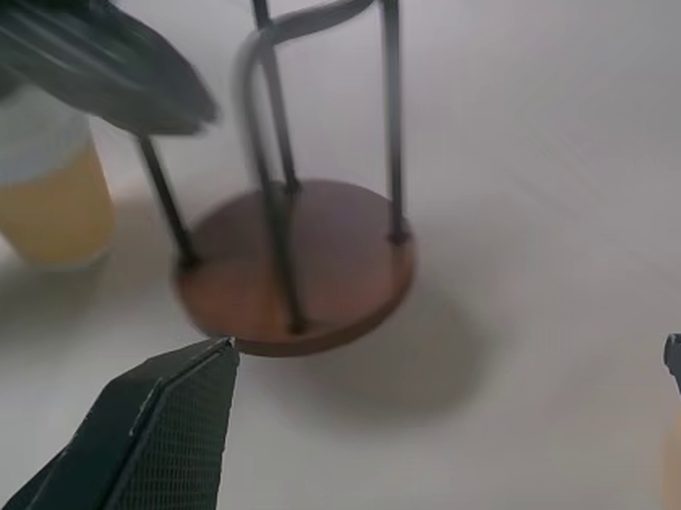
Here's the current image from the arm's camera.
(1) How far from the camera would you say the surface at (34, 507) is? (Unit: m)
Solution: 0.062
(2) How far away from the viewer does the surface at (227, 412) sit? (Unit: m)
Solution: 0.097
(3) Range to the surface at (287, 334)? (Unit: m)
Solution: 0.234
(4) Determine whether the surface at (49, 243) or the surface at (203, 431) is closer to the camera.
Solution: surface at (203, 431)
